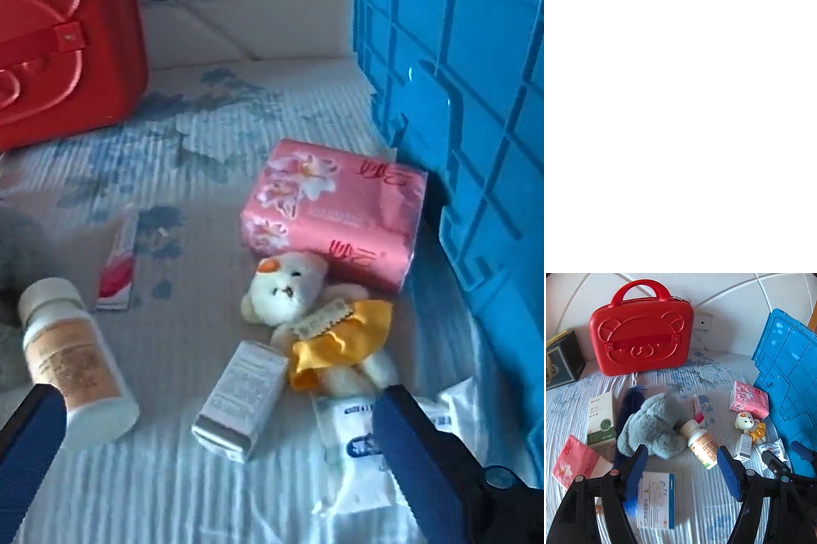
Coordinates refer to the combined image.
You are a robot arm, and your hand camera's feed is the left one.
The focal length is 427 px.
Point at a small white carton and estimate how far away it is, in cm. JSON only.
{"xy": [239, 396], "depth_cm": 19.8}
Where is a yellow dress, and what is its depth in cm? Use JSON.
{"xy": [314, 323], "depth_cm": 21.2}
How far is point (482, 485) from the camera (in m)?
0.062
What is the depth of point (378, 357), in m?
0.210
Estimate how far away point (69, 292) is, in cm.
22.9
